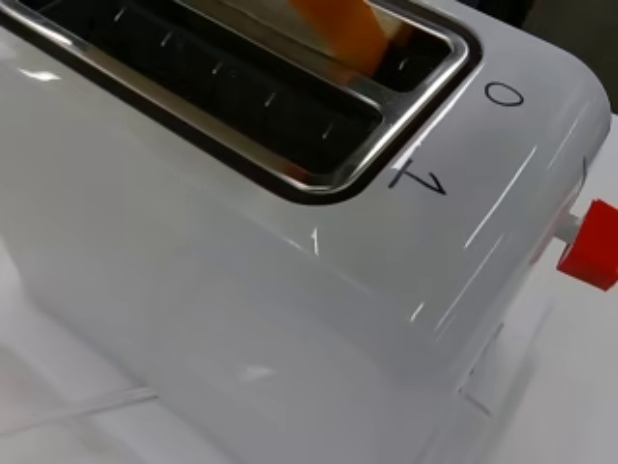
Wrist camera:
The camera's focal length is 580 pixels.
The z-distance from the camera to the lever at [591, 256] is 21 centimeters.
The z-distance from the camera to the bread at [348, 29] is 21 centimeters.
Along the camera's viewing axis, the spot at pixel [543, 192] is 18 centimeters out.
